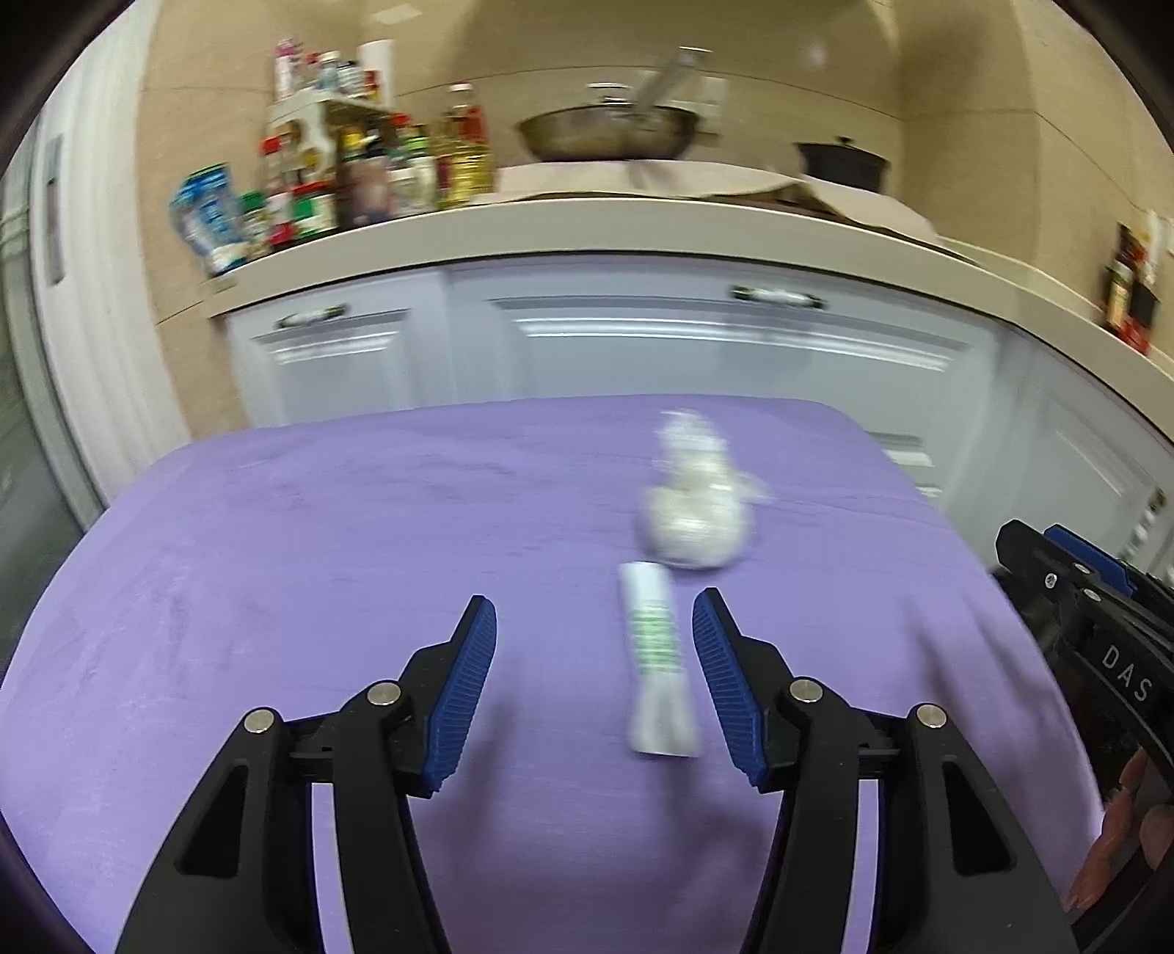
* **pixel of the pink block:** no pink block in this image
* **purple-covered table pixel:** [294, 551]
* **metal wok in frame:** yes
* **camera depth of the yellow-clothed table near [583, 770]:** no yellow-clothed table visible
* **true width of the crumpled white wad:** 2 inches
